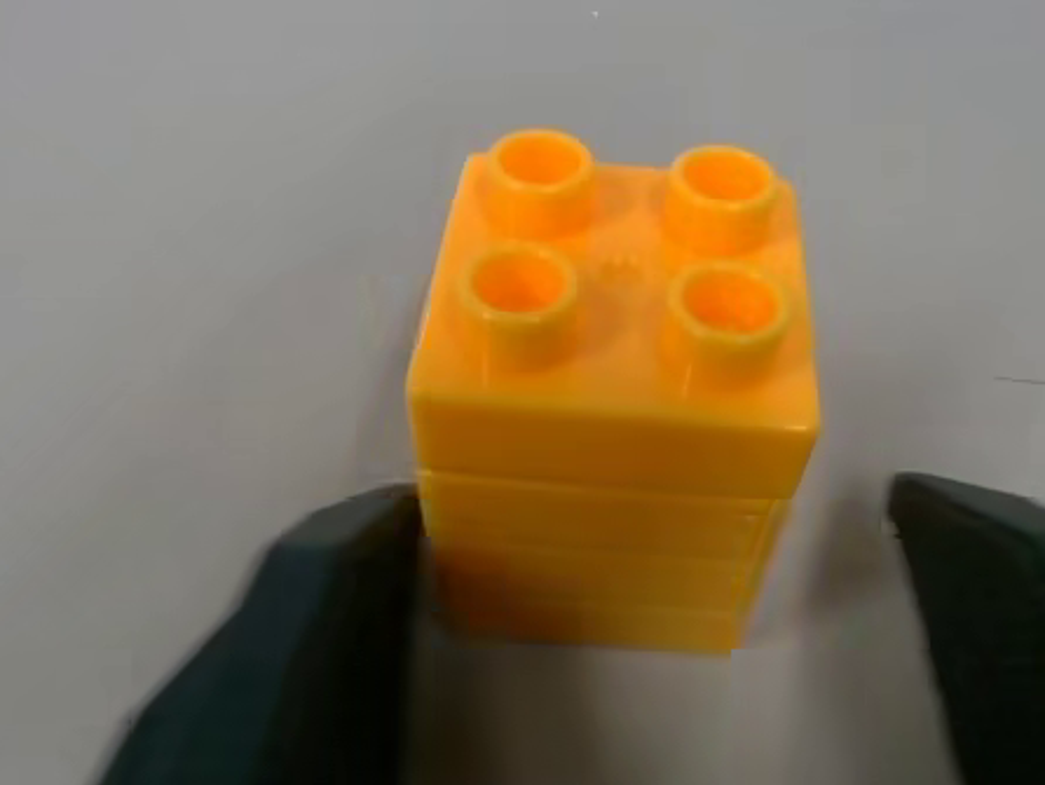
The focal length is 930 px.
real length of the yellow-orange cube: 4.7 cm
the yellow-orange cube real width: 3.3 cm
